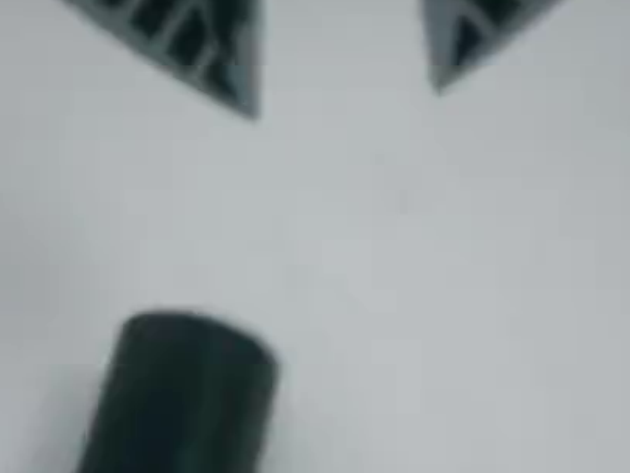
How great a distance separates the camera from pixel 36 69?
16.3 centimetres

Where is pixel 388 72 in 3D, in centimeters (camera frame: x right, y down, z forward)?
(1.7, -3.8, 16.5)

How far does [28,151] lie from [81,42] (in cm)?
3.3

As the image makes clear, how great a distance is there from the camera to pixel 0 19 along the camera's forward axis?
157 mm

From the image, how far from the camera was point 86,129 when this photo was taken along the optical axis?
0.171 metres

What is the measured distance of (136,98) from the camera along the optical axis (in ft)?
0.549

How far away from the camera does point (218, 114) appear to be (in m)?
0.170

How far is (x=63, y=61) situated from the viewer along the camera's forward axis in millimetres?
162

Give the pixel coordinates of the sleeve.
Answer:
(171, 450)

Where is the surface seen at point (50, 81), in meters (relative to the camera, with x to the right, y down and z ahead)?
(-0.064, -0.037, 0.165)

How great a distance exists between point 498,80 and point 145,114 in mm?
84

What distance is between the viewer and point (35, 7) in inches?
6.14

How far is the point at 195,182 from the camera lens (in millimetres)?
179

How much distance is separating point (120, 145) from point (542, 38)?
103 millimetres
